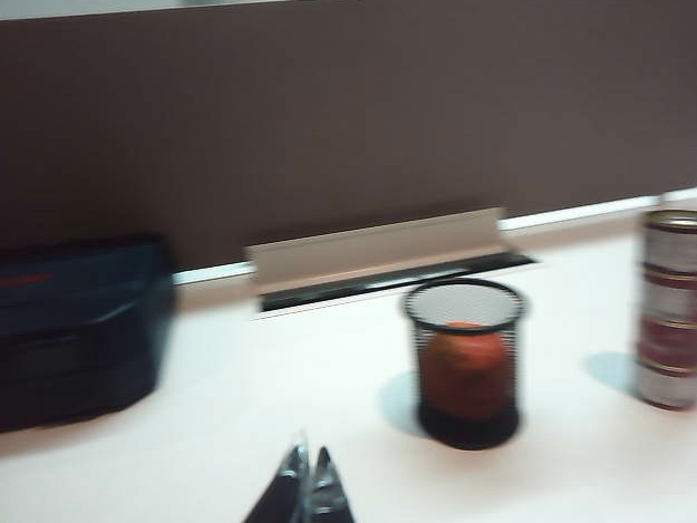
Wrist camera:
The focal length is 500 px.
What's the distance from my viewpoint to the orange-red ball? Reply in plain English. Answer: Roughly 13.7 inches from the viewpoint.
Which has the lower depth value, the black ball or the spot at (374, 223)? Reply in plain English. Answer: I can't tell, because I don't see any black ball.
